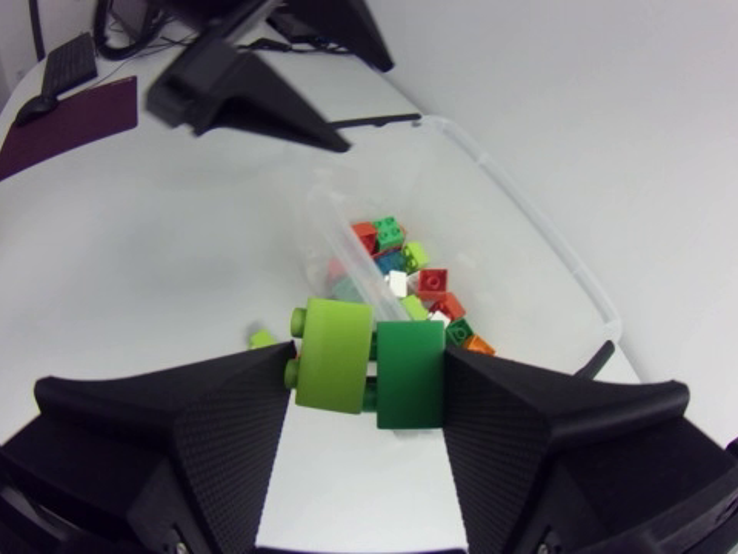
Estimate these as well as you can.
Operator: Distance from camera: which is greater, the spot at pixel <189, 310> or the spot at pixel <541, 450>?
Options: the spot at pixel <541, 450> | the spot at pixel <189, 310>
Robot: the spot at pixel <189, 310>
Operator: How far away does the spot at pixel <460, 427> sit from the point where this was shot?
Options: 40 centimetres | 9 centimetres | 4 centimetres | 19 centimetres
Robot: 9 centimetres
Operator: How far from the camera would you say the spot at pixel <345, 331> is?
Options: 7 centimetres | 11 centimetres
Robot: 11 centimetres
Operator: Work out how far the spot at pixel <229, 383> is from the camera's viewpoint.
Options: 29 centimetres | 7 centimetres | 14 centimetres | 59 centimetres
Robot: 7 centimetres
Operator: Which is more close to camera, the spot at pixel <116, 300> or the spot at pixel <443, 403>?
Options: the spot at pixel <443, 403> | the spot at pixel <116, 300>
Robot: the spot at pixel <443, 403>
